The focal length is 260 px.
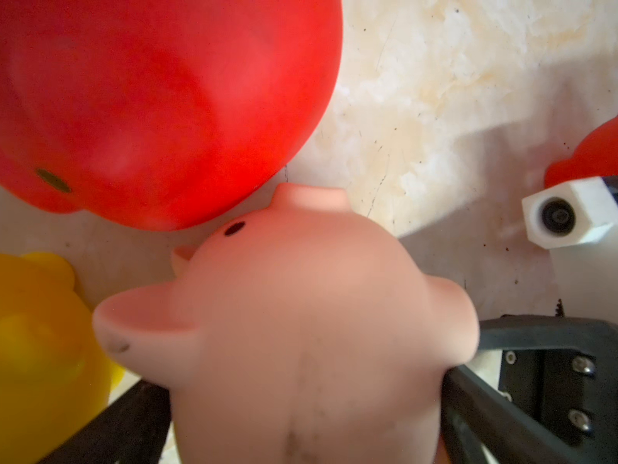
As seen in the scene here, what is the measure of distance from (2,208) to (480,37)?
31.0 centimetres

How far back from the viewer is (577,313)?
0.155m

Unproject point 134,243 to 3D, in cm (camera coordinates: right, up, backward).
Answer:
(-9.1, -0.5, -13.2)

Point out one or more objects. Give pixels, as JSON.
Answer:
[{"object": "pale pink piggy bank", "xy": [309, 321]}]

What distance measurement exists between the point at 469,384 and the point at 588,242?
0.131 meters

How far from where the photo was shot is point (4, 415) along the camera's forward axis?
60 mm

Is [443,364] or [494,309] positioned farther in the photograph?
[494,309]

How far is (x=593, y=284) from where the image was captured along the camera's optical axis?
146 millimetres

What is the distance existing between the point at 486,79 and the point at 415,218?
11.7 centimetres

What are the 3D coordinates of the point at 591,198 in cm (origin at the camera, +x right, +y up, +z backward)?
(15.0, 1.7, -14.2)

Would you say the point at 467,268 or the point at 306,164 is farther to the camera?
the point at 467,268

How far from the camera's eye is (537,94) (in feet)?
0.715

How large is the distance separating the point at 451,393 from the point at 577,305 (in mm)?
130

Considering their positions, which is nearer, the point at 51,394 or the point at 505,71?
the point at 51,394

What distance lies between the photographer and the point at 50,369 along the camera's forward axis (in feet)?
0.224

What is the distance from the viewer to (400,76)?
0.178 m

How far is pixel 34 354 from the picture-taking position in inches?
2.56

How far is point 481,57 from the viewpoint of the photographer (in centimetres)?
19.9
